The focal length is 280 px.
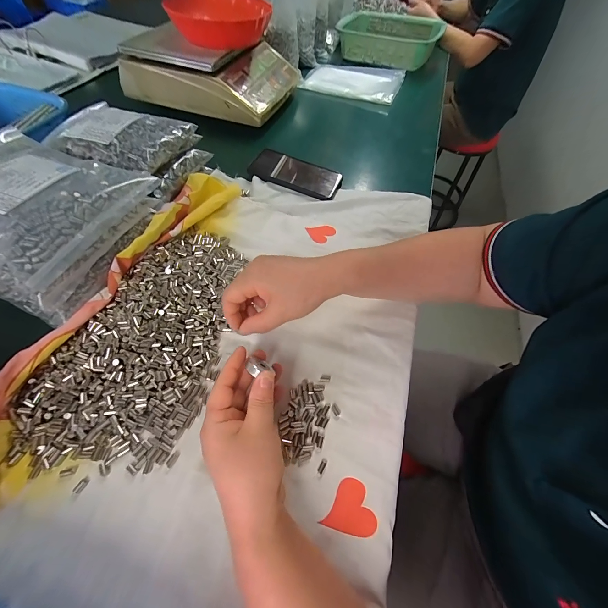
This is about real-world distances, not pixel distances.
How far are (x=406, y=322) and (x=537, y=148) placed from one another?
1450 mm

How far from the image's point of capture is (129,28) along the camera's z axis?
86.6 centimetres

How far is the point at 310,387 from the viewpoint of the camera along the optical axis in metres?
0.310

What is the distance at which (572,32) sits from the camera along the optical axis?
91.5 centimetres

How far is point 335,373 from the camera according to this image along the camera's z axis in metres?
0.322

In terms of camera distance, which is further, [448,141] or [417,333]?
[448,141]

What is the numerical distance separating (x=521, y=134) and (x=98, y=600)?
1.732 meters

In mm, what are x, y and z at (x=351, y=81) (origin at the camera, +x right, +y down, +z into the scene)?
(125, -586, 748)

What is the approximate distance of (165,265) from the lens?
0.374 metres

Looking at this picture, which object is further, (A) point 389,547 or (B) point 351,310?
(B) point 351,310

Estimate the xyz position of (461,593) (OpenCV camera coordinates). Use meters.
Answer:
(0.181, 0.333, 0.327)

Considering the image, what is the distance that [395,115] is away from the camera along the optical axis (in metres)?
0.729

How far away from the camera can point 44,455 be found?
26.0 cm

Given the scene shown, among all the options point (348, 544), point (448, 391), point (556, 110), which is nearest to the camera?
point (348, 544)

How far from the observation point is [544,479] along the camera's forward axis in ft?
0.672

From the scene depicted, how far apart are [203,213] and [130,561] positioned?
0.393m

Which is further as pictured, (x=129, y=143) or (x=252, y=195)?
(x=252, y=195)

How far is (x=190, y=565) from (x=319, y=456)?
5.15 inches

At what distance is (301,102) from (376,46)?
28.9cm

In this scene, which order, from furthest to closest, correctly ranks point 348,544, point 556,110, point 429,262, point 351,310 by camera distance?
point 556,110 > point 351,310 > point 429,262 > point 348,544

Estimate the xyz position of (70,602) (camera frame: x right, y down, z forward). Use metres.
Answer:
(-0.170, 0.217, 0.207)

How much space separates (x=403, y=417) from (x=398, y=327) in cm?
10.7

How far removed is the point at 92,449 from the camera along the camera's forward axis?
0.266 meters
